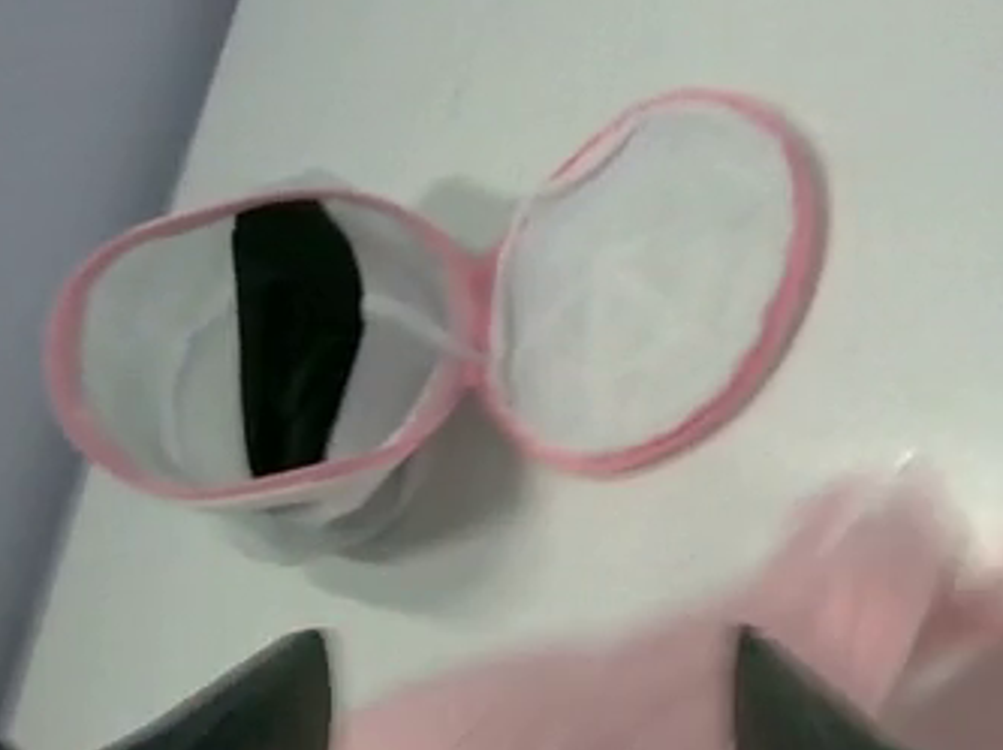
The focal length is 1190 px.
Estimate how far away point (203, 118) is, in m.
0.82
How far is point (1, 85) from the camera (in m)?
0.77
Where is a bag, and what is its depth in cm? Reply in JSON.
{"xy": [143, 368], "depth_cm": 50.6}
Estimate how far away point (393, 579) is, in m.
0.54
